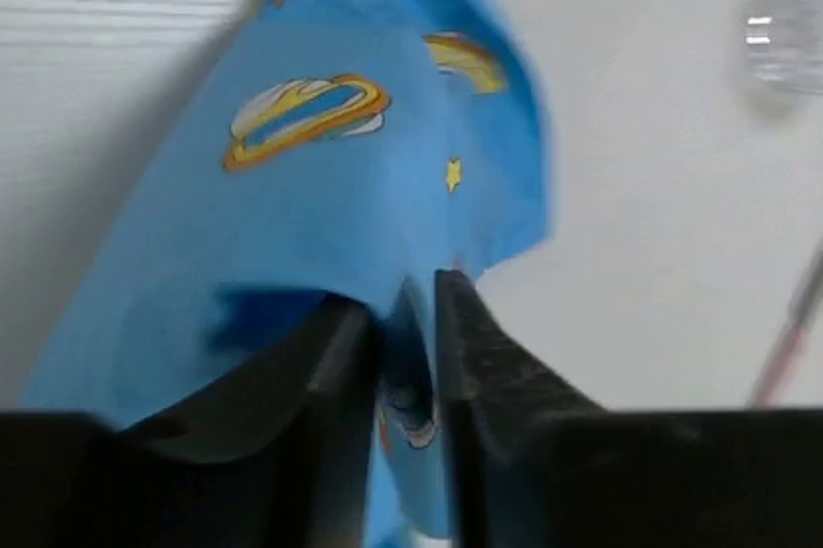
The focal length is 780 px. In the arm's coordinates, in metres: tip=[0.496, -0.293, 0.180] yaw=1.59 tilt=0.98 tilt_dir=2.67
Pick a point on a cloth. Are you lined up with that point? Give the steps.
Cloth: pixel (328, 148)
Spot straight below the gripper: (403, 282)
Error right in the picture ~ -0.002 m
Error up in the picture ~ 0.025 m
Picture right, in the arm's axes = (cos(yaw), sin(yaw)) = (cos(1.59), sin(1.59)) = (-0.019, 1.000)
Picture up, in the arm's axes = (-sin(yaw), cos(yaw)) = (-1.000, -0.019)
Move = error right * picture right + error up * picture up = -0.002 * (-0.019, 1.000) + 0.025 * (-1.000, -0.019) = (-0.025, -0.002) m
Target = tip + move = (0.496, -0.293) + (-0.025, -0.002) = (0.471, -0.295) m
Distance to move = sqrt((-0.025)**2 + (-0.002)**2) = 0.025 m
Lined up (within 0.02 m)? 0.025 >= 0.02, so no
